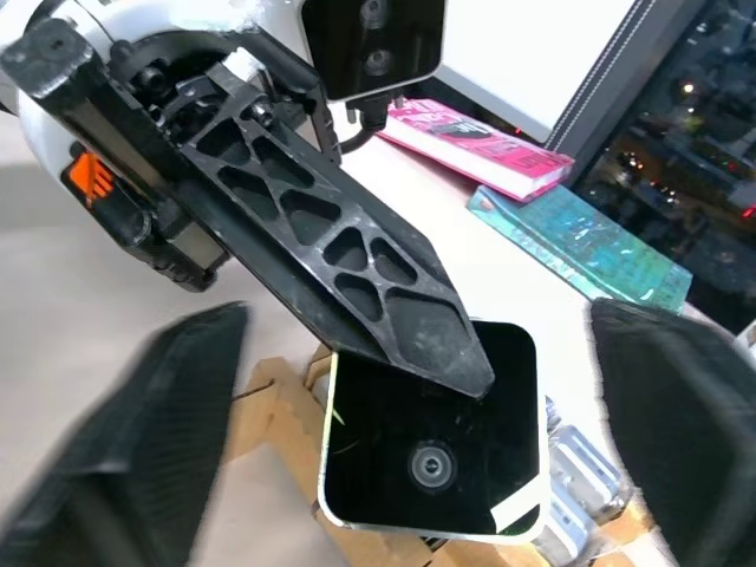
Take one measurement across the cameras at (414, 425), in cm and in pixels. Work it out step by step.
Physical span ≈ 4.5 cm
Edge pixels: (326, 417), (545, 437)
Span in the image = √((545 − 326)² + (437 − 417)²) = 220 px
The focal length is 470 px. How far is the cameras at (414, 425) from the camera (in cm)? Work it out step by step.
Distance = focal length × physical span ÷ span in the image = 470 × 4.5 ÷ 220 = 9.6 cm
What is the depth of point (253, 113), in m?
0.102
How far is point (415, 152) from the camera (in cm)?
58.8
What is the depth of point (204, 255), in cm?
11.5
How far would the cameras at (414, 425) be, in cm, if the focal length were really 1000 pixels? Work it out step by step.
Distance = focal length × physical span ÷ span in the image = 1000 × 4.5 ÷ 220 = 20.5 cm
